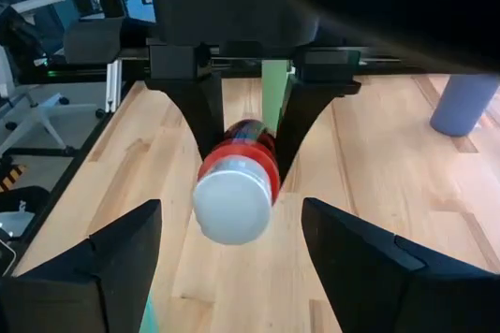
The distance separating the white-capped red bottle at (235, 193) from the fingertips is 0.6 inches.
